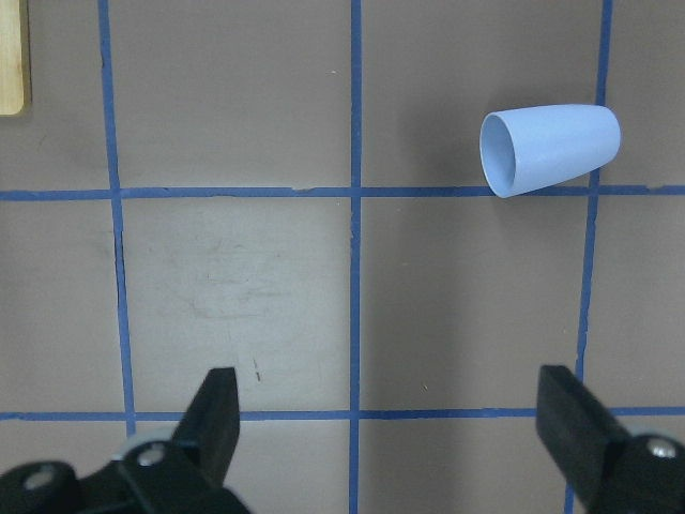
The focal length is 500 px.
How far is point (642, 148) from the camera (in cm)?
49.7
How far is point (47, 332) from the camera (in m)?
0.514
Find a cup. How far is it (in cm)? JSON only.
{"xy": [541, 147], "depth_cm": 42.6}
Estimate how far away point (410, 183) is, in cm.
49.7
